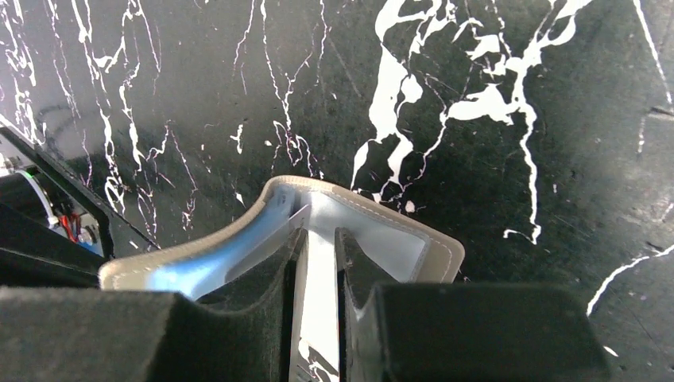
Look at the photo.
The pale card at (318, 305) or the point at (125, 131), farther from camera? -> Probably the point at (125, 131).
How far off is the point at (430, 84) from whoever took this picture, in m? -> About 0.111 metres.
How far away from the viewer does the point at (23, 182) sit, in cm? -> 32.8 centimetres, roughly.
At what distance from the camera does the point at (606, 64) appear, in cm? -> 8.6 centimetres or so.
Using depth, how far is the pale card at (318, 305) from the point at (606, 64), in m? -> 0.151 metres
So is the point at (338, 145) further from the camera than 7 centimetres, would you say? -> yes
